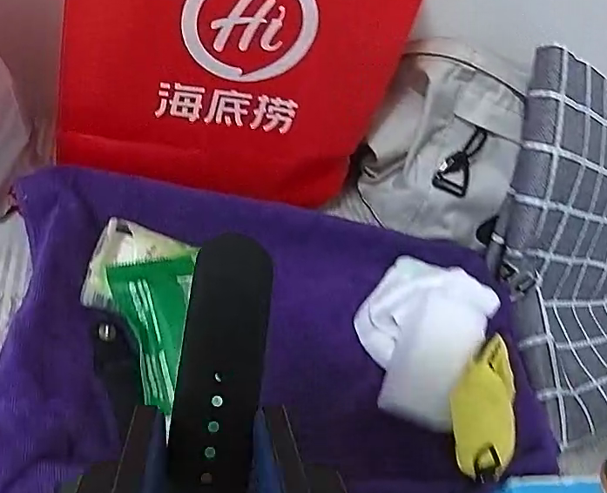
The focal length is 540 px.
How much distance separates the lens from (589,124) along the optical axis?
39.9cm

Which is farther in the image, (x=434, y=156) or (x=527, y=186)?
(x=434, y=156)

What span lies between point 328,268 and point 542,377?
0.612 ft

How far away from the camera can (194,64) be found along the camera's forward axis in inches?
12.78

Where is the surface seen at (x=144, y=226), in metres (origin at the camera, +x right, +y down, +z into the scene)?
(-0.105, -0.014, 0.344)

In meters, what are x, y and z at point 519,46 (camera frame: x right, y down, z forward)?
(0.243, -0.217, 0.525)

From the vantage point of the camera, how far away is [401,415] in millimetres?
321

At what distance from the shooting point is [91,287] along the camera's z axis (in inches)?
11.31

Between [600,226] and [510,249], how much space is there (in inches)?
5.07

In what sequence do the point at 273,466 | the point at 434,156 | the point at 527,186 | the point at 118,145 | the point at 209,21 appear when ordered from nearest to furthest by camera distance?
1. the point at 273,466
2. the point at 209,21
3. the point at 118,145
4. the point at 527,186
5. the point at 434,156

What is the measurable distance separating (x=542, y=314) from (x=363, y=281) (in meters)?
0.149

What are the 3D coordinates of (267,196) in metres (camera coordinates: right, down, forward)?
(-0.027, -0.039, 0.418)

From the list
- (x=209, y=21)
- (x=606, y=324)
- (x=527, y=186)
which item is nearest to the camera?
(x=209, y=21)

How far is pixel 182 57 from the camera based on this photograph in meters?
0.319

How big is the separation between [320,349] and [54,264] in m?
0.177

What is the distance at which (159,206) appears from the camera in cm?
35.0

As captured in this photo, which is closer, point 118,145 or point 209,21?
point 209,21

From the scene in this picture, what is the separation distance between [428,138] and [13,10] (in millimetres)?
353

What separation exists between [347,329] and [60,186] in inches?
8.42

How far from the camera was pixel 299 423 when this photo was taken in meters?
0.302

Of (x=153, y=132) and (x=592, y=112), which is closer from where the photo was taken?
(x=153, y=132)

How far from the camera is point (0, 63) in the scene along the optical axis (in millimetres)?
288

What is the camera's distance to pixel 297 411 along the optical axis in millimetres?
308
